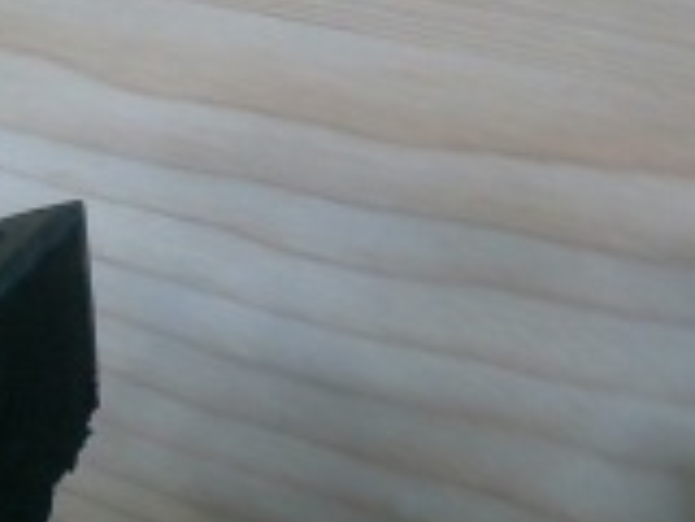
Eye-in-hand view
How far from the camera would you say the point at (653, 276) is? Answer in a sentence.
From the look of it, the point at (653, 276) is 0.127 meters from the camera.
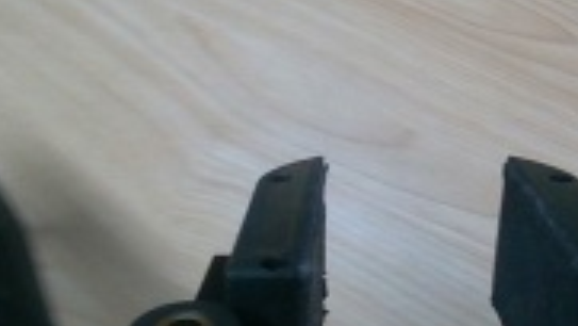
How far from the camera would you say the point at (52, 158) is? Answer in a sentence.
From the look of it, the point at (52, 158) is 0.232 meters from the camera.
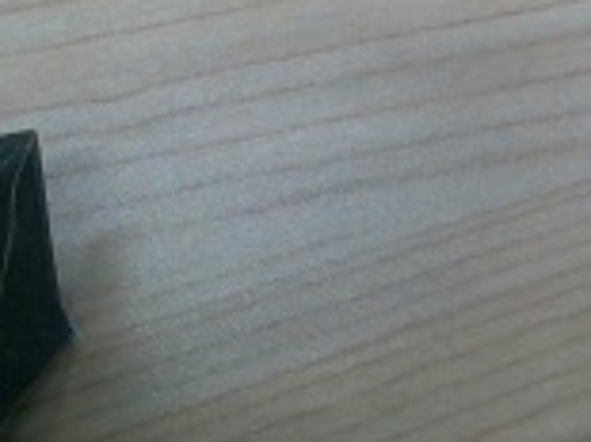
How far from the camera would you say the point at (459, 291) is? Answer in a sentence.
From the look of it, the point at (459, 291) is 0.100 meters from the camera.
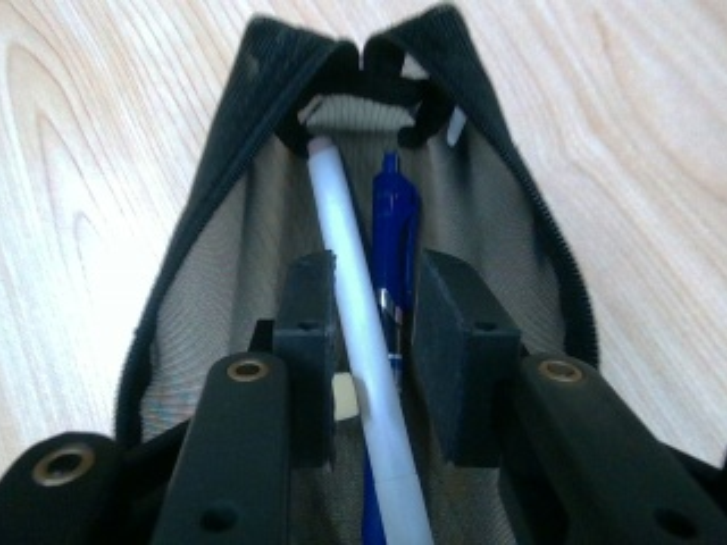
How far from the camera would you say the point at (296, 23) is? Answer in a sentence.
From the look of it, the point at (296, 23) is 0.208 meters from the camera.
